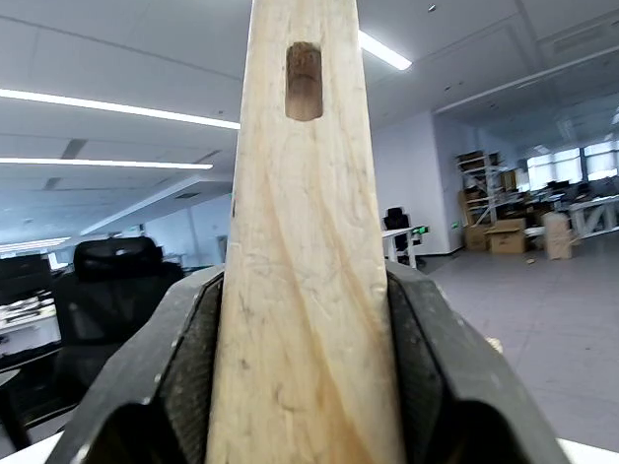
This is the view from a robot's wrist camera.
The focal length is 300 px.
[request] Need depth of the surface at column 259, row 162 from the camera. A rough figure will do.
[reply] ~8 cm.
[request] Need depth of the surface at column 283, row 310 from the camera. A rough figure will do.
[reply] ~7 cm.
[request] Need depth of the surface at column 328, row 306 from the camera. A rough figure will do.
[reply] ~7 cm.
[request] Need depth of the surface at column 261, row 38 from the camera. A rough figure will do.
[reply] ~10 cm.
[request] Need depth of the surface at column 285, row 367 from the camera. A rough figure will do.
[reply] ~7 cm.
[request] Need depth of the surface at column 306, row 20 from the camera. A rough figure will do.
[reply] ~10 cm.
